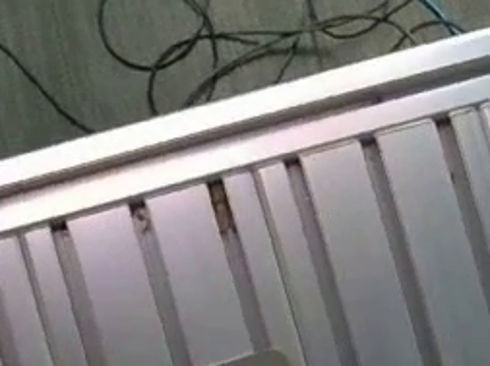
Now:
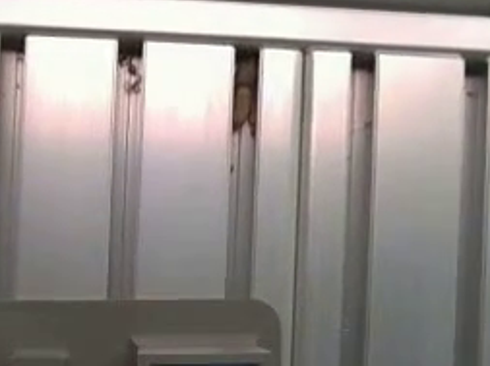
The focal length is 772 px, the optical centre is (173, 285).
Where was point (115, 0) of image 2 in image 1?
[115, 175]
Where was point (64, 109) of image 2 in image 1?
[107, 259]
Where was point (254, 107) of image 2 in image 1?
[231, 217]
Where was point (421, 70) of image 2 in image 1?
[332, 156]
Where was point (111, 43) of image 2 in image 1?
[123, 206]
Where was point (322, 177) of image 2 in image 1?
[290, 247]
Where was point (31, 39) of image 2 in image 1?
[70, 222]
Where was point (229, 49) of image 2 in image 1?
[202, 185]
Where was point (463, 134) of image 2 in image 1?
[374, 188]
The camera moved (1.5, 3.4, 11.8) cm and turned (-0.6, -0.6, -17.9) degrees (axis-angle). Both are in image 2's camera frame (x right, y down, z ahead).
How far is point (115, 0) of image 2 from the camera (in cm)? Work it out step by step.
Match in image 1: (115, 175)
Lens distortion: small
Without the rotation = (115, 175) rotated by (0.6, 0.6, 17.9) degrees = (161, 156)
Disparity in y = 156 - 0 = 156 px
Pixels from centre = 156 - 285 = -129 px
Depth = (focal length * move down - pixels from centre * move ahead) / disparity = (772 * 3.4 - (-129) * 11.8) / 156 = (2624.8 - (-1522.2)) / 156 = 4147 / 156 = 26.6 cm
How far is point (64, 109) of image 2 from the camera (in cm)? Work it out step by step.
Match in image 1: (107, 259)
Lens distortion: small
Without the rotation = (107, 259) rotated by (0.6, 0.6, 17.9) degrees = (127, 233)
Disparity in y = 233 - 109 = 124 px
Pixels from centre = 233 - 285 = -52 px
Depth = (focal length * move down - pixels from centre * move ahead) / disparity = (772 * 3.4 - (-52) * 11.8) / 124 = (2624.8 - (-613.6)) / 124 = 3238.4 / 124 = 26.1 cm
